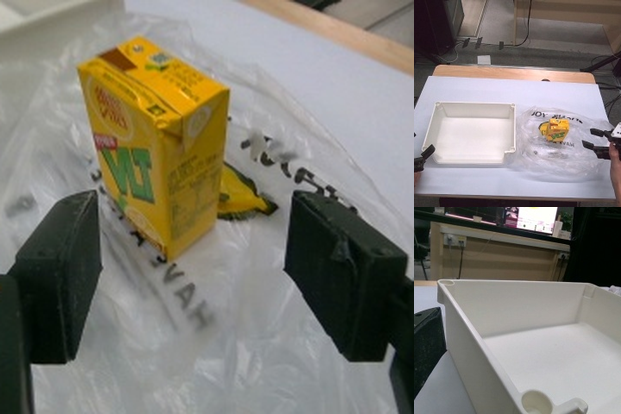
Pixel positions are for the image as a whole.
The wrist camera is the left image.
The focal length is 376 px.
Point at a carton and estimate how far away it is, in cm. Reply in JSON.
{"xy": [154, 130], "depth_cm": 15.4}
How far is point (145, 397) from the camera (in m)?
0.178
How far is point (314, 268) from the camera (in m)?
0.092
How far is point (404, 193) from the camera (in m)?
0.263
